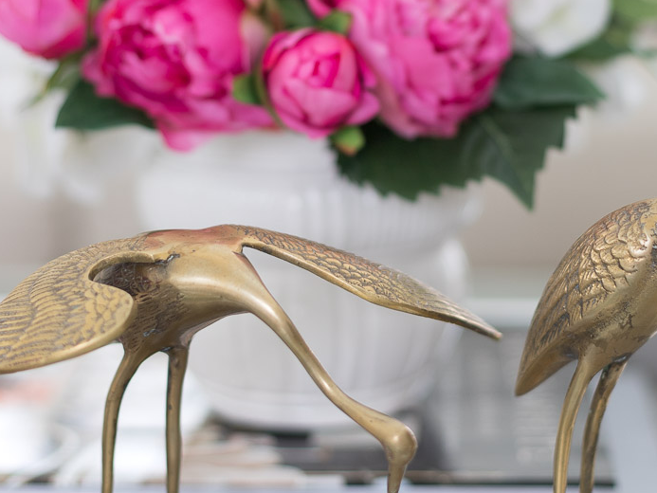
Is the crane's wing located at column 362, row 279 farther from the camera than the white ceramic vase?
No.
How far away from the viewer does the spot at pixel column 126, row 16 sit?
96.1 cm.
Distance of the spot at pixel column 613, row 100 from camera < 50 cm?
No.
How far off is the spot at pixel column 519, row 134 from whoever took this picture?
104.4 cm.
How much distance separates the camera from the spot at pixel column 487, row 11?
99.4 cm.
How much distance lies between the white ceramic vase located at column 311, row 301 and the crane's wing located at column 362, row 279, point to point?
27.0 cm.
